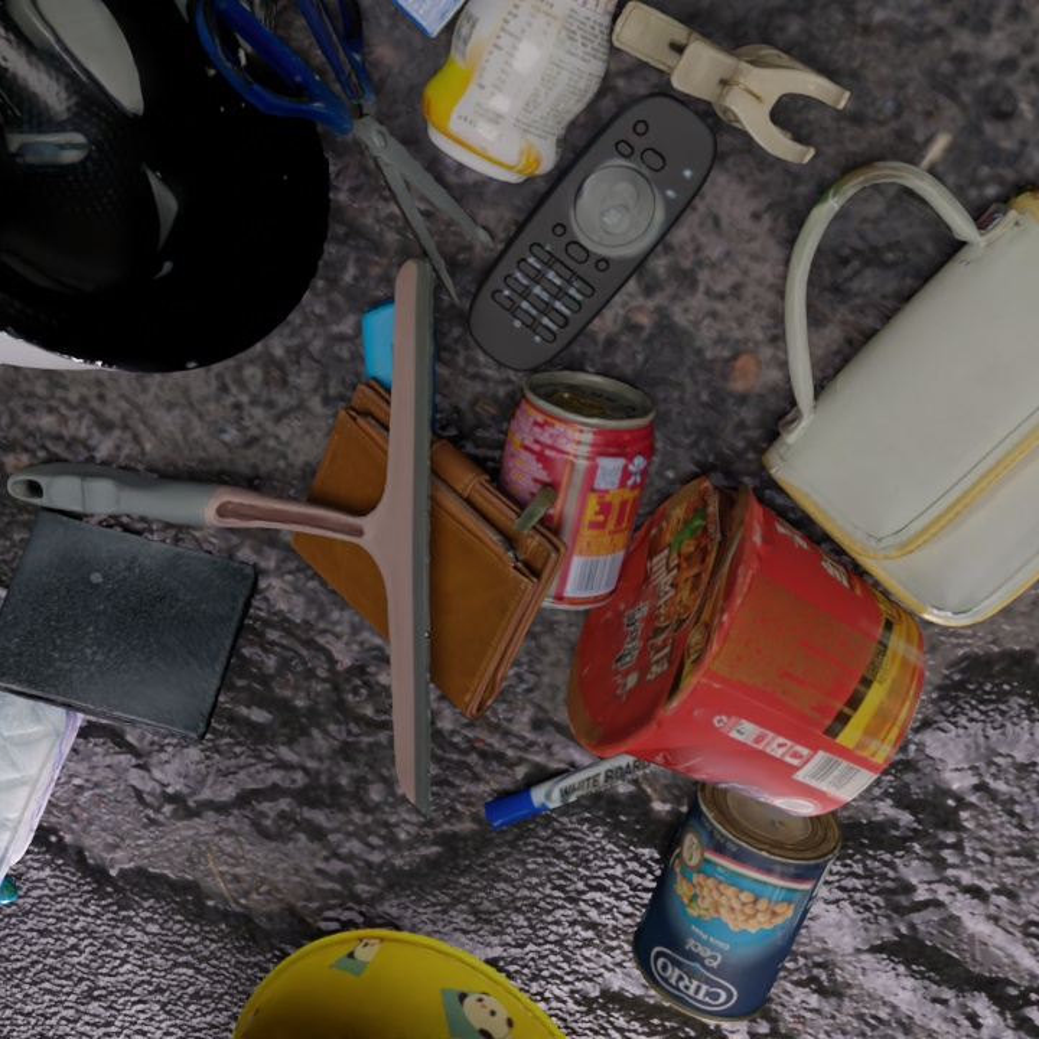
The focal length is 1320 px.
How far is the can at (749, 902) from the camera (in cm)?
68.0
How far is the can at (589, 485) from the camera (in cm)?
60.6
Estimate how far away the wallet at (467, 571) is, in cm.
60.6
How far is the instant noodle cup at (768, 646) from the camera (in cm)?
59.7
